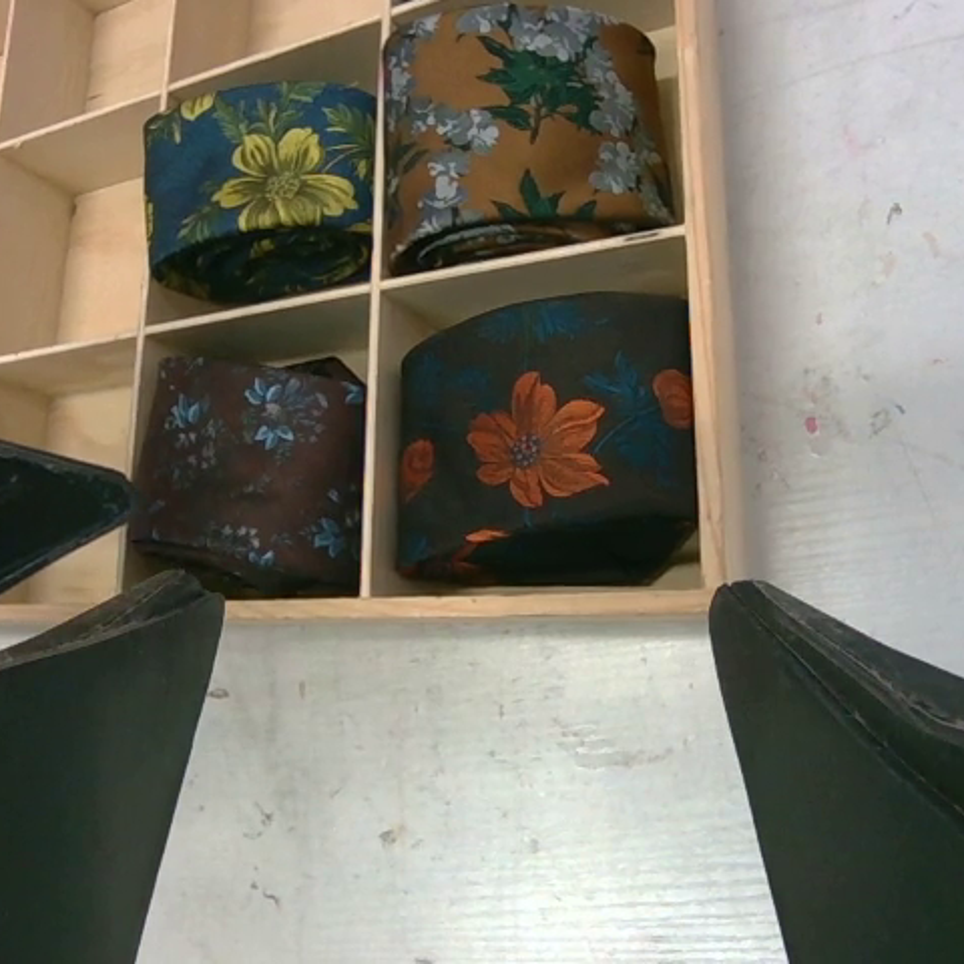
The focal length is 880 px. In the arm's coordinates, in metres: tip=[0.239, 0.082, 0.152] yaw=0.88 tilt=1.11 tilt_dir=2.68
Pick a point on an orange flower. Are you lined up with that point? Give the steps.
Orange flower: at (529, 440)
Spot straight below the gripper: (627, 610)
Error right in the picture: about -0.022 m
Error up in the picture: about 0.048 m
Picture right, in the arm's axes = (cos(yaw), sin(yaw)) = (cos(0.88), sin(0.88)) = (0.637, 0.771)
Picture up, in the arm's axes = (-sin(yaw), cos(yaw)) = (-0.771, 0.637)
Move = error right * picture right + error up * picture up = -0.022 * (0.637, 0.771) + 0.048 * (-0.771, 0.637) = (-0.051, 0.014) m
Target = tip + move = (0.239, 0.082) + (-0.051, 0.014) = (0.188, 0.096) m
Distance to move = sqrt((-0.051)^2 + 0.014^2) = 0.053 m
Lined up (within 0.02 m)? 0.053 >= 0.02, so no
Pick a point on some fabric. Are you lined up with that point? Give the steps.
Fabric: at (262, 151)
Spot straight below the gripper: (627, 610)
Error right in the picture: about -0.125 m
Error up in the picture: about 0.167 m
Picture right, in the arm's axes = (cos(yaw), sin(yaw)) = (cos(0.88), sin(0.88)) = (0.637, 0.771)
Picture up, in the arm's axes = (-sin(yaw), cos(yaw)) = (-0.771, 0.637)
Move = error right * picture right + error up * picture up = -0.125 * (0.637, 0.771) + 0.167 * (-0.771, 0.637) = (-0.208, 0.010) m
Target = tip + move = (0.239, 0.082) + (-0.208, 0.010) = (0.031, 0.092) m
Distance to move = sqrt((-0.208)^2 + 0.010^2) = 0.208 m
Lined up (within 0.02 m)? 0.208 >= 0.02, so no
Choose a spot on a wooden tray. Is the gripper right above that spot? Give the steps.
Wooden tray: at (7, 330)
Spot straight below the gripper: (627, 610)
Error right in the picture: about -0.301 m
Error up in the picture: about 0.139 m
Picture right, in the arm's axes = (cos(yaw), sin(yaw)) = (cos(0.88), sin(0.88)) = (0.637, 0.771)
Picture up, in the arm's axes = (-sin(yaw), cos(yaw)) = (-0.771, 0.637)
Move = error right * picture right + error up * picture up = -0.301 * (0.637, 0.771) + 0.139 * (-0.771, 0.637) = (-0.299, -0.144) m
Target = tip + move = (0.239, 0.082) + (-0.299, -0.144) = (-0.060, -0.062) m
Distance to move = sqrt((-0.299)^2 + (-0.144)^2) = 0.332 m
Lined up (within 0.02 m)? 0.332 >= 0.02, so no
